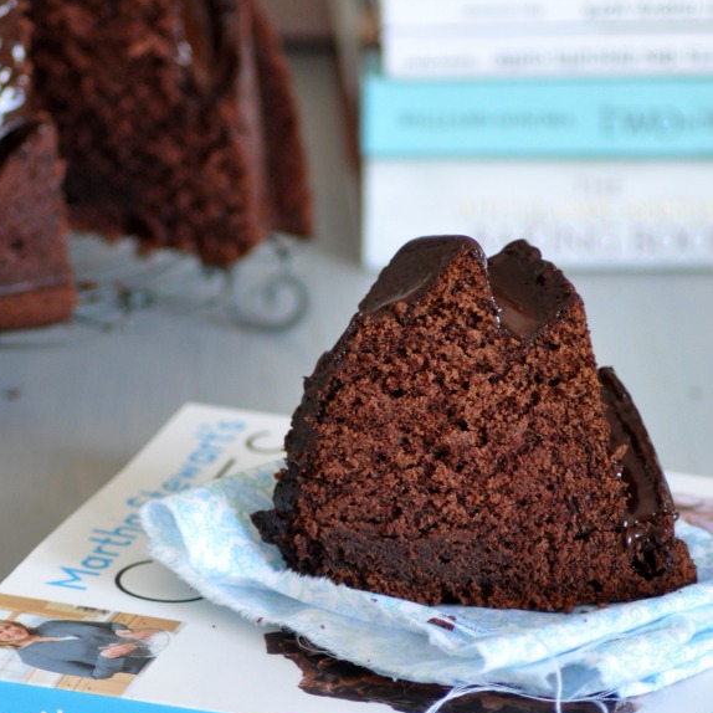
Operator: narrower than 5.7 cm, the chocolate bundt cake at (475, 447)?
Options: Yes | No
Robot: No
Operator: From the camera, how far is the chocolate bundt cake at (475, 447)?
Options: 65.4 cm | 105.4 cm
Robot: 65.4 cm
